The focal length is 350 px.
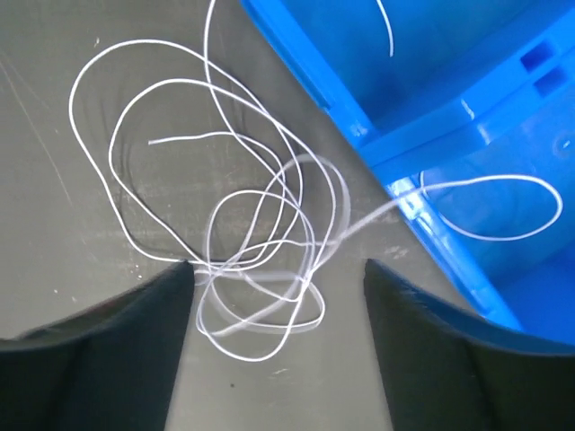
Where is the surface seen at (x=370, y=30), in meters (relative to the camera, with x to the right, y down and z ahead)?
(0.053, -0.121, 0.224)

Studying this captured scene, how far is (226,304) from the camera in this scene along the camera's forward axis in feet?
0.918

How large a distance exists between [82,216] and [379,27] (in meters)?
0.254

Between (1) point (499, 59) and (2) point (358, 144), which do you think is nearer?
(1) point (499, 59)

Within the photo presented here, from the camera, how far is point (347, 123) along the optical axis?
7.37 inches

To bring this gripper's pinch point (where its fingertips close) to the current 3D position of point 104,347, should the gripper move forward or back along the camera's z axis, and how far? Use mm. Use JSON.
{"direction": "back", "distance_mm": 76}

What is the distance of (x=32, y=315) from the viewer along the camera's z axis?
11.63 inches

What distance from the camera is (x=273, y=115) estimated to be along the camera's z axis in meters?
0.242

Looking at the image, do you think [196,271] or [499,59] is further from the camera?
[196,271]

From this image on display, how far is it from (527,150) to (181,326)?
24.2cm

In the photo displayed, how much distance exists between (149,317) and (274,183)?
0.167 meters

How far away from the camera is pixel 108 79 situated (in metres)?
0.244

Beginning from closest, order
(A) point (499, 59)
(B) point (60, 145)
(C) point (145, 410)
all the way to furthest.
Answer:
(C) point (145, 410) < (A) point (499, 59) < (B) point (60, 145)

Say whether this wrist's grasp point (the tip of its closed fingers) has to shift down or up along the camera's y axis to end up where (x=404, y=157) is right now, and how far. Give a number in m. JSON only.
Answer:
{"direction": "up", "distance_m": 0.049}

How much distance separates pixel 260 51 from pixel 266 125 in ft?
0.157

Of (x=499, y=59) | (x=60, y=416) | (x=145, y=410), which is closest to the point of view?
(x=60, y=416)

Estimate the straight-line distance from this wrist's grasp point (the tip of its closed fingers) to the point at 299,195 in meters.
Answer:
0.111

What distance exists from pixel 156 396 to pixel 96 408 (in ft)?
0.118

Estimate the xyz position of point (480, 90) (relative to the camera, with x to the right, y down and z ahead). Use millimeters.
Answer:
(70, -47, 127)

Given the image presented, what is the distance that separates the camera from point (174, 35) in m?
0.234

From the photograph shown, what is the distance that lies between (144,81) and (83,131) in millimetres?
60

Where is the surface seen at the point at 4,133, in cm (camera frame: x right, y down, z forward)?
(-21.1, -6.3, 25.9)

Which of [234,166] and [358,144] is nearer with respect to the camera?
[358,144]

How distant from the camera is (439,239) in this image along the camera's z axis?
0.201 meters

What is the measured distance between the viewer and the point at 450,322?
0.083 metres

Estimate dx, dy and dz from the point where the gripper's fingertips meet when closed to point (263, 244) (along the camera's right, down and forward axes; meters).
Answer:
(-0.014, -0.001, 0.116)

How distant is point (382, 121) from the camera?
21.6cm
